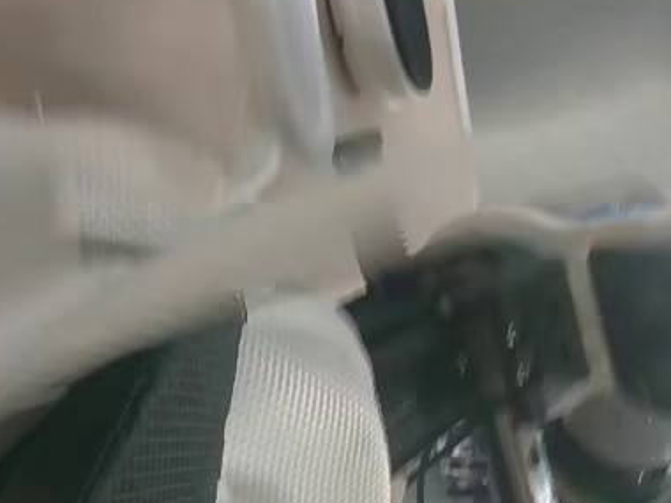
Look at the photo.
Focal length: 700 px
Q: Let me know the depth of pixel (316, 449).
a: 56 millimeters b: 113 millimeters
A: b
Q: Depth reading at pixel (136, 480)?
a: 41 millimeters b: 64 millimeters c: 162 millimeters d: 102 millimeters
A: b
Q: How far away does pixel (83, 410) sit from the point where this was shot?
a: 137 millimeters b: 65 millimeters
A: b
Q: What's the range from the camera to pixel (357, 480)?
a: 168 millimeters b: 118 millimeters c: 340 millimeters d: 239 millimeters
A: b
